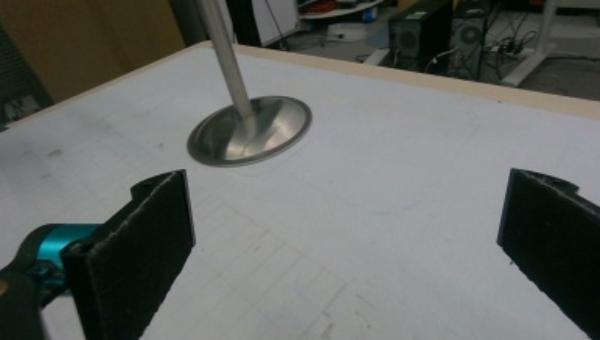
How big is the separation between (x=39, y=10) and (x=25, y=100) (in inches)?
31.72

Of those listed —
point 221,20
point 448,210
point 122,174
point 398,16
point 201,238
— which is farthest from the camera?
point 398,16

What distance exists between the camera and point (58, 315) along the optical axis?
9.39 inches

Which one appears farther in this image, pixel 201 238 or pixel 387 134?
pixel 387 134

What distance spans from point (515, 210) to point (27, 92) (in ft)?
9.21

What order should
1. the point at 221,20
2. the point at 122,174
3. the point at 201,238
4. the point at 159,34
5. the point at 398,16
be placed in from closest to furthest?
the point at 201,238 < the point at 221,20 < the point at 122,174 < the point at 398,16 < the point at 159,34

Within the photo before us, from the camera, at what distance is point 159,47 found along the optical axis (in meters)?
1.89

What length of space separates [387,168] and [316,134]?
9.6 centimetres

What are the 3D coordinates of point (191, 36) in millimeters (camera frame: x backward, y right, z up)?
(-2332, -740, 919)

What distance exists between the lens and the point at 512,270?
0.650 ft

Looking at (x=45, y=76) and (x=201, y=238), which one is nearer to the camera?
(x=201, y=238)

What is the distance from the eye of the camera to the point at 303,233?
0.25 m

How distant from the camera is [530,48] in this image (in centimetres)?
179.6

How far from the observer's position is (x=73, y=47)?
5.404 feet

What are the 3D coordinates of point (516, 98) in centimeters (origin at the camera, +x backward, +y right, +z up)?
(-34.1, 22.4, 7.4)

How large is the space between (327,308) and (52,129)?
51.5 cm

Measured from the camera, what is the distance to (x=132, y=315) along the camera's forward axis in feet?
0.22

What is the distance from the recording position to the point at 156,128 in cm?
44.7

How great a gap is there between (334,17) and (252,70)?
2.70m

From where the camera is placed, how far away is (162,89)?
557mm

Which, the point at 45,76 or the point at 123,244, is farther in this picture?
the point at 45,76

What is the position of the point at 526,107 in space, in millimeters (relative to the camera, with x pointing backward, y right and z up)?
(-327, 224, 62)

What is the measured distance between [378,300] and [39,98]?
8.729ft
